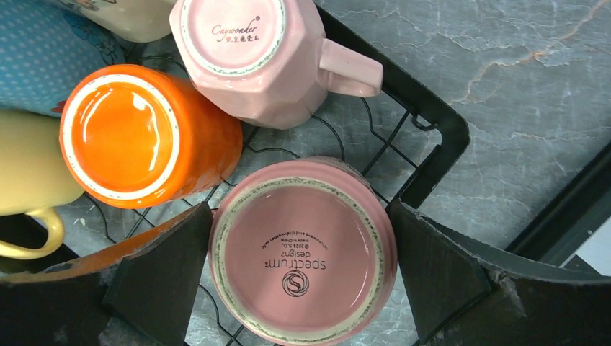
After rotating this photo by 360 degrees, is the pink cup at (302, 256) to the left or right of the pale blue cup at (56, 46)? Answer in JSON. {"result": "right"}
If this photo were rotated 180 degrees, would the pale blue cup at (56, 46) end up to the left or right of the pink cup at (302, 256)? Answer in JSON. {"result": "right"}
If the pink cup at (302, 256) were picked up and set down right beside the pale blue cup at (56, 46), would it have moved mostly toward the camera or away from the camera? Answer in JSON. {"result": "away from the camera"}
Does the pink cup at (302, 256) fail to be nearer the lens than the pale blue cup at (56, 46)? Answer in JSON. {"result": "no"}
